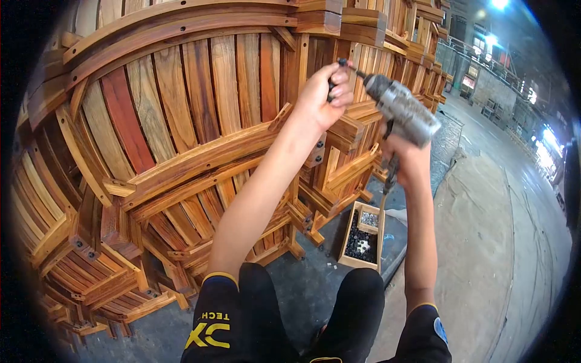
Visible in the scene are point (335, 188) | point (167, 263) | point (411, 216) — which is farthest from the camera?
point (335, 188)

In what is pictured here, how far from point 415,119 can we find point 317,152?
0.259 m

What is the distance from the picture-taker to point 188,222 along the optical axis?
1.451 feet

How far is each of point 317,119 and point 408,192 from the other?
183 millimetres

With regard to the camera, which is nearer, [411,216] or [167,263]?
[411,216]

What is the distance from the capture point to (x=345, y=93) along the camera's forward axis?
0.808ft

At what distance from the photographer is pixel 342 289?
41.2 centimetres

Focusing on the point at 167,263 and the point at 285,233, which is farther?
the point at 285,233

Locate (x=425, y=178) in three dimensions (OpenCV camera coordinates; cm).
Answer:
(19.4, -0.7, 22.6)

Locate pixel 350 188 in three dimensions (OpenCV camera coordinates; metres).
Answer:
(0.327, 0.028, 1.057)

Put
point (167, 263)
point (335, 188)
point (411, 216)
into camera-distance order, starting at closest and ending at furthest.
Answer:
point (411, 216) < point (167, 263) < point (335, 188)

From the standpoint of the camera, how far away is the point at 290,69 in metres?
0.352

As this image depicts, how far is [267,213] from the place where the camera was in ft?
0.922

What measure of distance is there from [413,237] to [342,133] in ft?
1.060

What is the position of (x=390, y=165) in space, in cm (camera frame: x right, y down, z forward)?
(16.7, -3.3, 29.5)

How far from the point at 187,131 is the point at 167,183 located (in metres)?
0.107

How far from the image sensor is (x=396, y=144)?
22.9 centimetres

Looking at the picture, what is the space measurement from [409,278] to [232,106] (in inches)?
19.94

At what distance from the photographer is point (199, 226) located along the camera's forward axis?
1.556ft

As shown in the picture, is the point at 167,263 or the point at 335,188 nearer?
the point at 167,263

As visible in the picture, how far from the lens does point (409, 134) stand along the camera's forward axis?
209 millimetres

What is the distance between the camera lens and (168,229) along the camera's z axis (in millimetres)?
409

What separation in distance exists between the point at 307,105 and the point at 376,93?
0.328 ft
